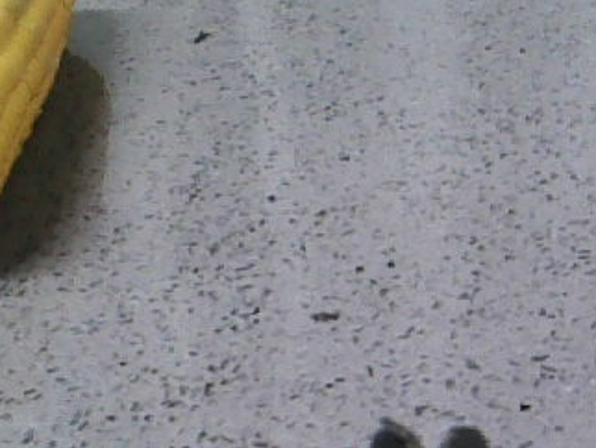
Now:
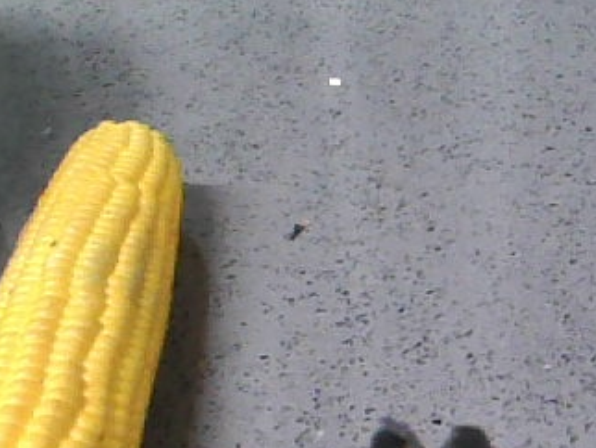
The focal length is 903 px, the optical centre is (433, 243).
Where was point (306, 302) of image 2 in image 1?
[209, 84]
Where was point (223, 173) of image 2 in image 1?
[126, 2]
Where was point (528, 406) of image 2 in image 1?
[444, 148]
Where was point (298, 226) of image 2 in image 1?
[204, 33]
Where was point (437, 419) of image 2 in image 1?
[347, 159]
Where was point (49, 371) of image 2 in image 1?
out of view
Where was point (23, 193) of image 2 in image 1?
out of view
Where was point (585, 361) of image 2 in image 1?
[504, 117]
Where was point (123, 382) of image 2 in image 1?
out of view
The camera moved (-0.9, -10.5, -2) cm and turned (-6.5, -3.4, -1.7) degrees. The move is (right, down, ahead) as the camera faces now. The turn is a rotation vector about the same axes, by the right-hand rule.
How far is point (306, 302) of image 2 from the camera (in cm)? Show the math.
Match in image 1: (209, 84)
Lens distortion: small
Without the rotation = (209, 84) rotated by (6.5, 3.4, 1.7) degrees = (266, -27)
Disparity in y = -27 - 302 = -329 px
Pixels from centre = -27 - 243 = -270 px
Depth = (focal length · move down - pixels from centre · move ahead) / disparity = (903 · (-10.5) - (-270) · (-2)) / (-329) = (-9481.5 - 540) / (-329) = -10021.5 / (-329) = 30.5 cm
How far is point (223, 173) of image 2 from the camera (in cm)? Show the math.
Match in image 1: (126, 2)
Lens distortion: small
Without the rotation = (126, 2) rotated by (6.5, 3.4, 1.7) degrees = (183, -115)
Disparity in y = -115 - 173 = -288 px
Pixels from centre = -115 - 243 = -358 px
Depth = (focal length · move down - pixels from centre · move ahead) / disparity = (903 · (-10.5) - (-358) · (-2)) / (-288) = (-9481.5 - 716) / (-288) = -10197.5 / (-288) = 35.4 cm
